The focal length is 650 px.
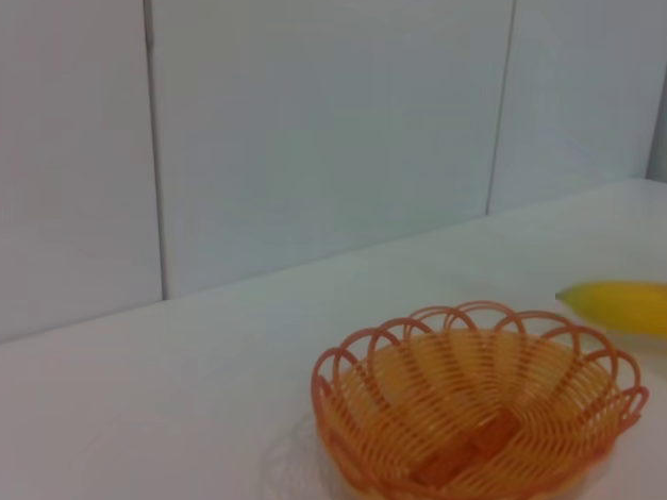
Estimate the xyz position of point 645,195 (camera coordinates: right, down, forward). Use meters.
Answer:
(0.390, -0.069, 0.824)

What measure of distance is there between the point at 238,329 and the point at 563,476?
0.797ft

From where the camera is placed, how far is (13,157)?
0.379 meters

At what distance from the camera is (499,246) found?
24.59 inches

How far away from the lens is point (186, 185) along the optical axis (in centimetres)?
45.9

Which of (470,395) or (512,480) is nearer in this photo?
(512,480)

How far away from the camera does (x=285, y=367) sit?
0.400 meters

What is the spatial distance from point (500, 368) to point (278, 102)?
9.96 inches

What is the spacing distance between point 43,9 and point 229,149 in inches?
5.97

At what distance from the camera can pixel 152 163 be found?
43.7 centimetres

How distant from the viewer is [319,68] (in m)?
0.500

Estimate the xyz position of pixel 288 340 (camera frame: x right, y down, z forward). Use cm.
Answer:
(-3.0, 6.1, 43.2)

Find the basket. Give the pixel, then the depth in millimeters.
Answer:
(478, 414), 344 millimeters

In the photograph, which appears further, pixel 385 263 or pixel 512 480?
pixel 385 263

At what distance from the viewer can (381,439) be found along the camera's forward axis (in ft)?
1.038

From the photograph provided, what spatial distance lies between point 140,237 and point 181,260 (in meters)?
0.039

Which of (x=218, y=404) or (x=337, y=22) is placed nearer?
(x=218, y=404)

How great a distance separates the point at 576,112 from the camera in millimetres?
762
